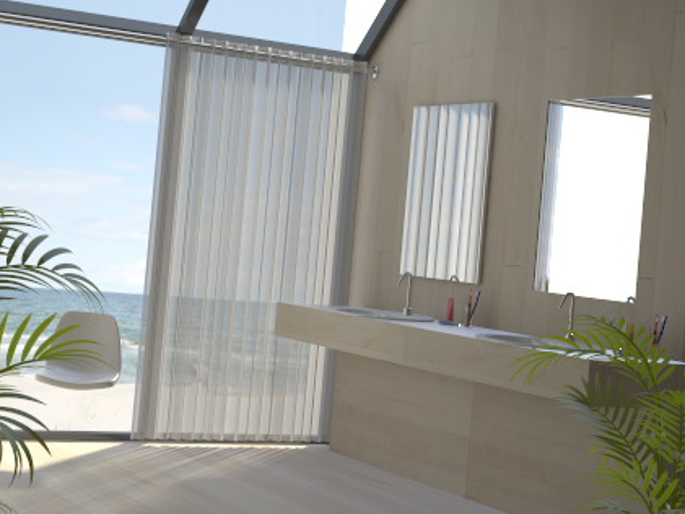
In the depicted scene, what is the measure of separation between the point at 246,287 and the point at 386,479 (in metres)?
1.25

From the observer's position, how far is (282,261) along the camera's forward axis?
7.64 metres

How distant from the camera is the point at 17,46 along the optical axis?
17.0 m

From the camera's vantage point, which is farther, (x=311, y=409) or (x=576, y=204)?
(x=311, y=409)

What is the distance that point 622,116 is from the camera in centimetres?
623

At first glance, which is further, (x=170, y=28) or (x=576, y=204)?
(x=170, y=28)

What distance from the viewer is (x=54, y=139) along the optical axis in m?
17.2

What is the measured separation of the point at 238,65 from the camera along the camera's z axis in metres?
7.47

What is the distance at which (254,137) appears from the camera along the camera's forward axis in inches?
297

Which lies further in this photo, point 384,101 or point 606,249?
point 384,101

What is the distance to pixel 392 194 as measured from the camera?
7668mm

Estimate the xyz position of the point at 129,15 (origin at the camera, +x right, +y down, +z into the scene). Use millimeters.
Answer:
(-2612, -2968, 17432)

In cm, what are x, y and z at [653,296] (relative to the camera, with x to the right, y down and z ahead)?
(125, 16, 601)

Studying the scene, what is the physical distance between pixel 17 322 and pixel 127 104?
9.78 ft

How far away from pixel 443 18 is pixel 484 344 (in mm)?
2054

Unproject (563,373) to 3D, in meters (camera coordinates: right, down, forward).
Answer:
(0.84, 0.44, 5.64)

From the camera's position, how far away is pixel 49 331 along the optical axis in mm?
17304

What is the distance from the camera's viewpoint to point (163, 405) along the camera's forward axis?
7357mm

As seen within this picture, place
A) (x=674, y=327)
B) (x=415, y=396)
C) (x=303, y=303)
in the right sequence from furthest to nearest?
(x=303, y=303) > (x=415, y=396) > (x=674, y=327)

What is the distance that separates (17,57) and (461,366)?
1207cm

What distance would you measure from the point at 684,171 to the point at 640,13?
0.74m

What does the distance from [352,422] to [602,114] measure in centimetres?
223

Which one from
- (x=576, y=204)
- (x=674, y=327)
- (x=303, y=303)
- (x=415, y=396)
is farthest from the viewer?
(x=303, y=303)
